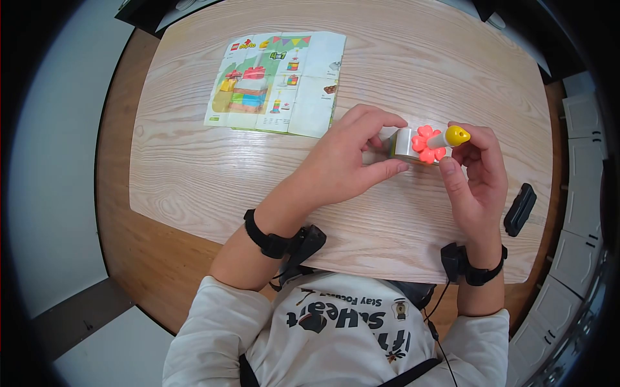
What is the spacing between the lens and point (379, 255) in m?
0.30

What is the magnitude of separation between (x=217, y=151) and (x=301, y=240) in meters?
0.22

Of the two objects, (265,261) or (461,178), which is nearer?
(461,178)

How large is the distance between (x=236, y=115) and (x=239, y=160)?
0.08 meters

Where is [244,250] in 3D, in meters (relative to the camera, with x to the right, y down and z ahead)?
(-0.096, 0.065, 0.263)

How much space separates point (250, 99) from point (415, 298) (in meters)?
0.55

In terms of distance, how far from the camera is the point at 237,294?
0.25 metres

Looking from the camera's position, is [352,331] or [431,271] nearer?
[352,331]

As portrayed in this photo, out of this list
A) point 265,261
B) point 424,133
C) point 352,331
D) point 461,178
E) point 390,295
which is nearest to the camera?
point 461,178

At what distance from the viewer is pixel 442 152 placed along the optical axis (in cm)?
17.6

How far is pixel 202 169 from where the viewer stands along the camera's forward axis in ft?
1.09

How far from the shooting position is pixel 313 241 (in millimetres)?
264

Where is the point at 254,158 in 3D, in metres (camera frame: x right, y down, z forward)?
(-0.095, -0.075, 0.310)

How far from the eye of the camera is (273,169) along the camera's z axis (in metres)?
0.31

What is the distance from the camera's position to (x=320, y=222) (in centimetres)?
30.6

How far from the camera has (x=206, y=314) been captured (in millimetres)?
205

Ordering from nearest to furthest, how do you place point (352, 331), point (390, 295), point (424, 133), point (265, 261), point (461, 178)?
1. point (461, 178)
2. point (424, 133)
3. point (352, 331)
4. point (265, 261)
5. point (390, 295)

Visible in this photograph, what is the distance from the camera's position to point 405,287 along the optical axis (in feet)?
1.33

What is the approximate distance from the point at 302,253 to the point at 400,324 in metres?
0.19

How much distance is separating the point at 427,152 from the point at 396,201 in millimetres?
116

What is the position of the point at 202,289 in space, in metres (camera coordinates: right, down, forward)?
(-0.165, 0.128, 0.246)

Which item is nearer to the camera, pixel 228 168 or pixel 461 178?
pixel 461 178

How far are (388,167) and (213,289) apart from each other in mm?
285
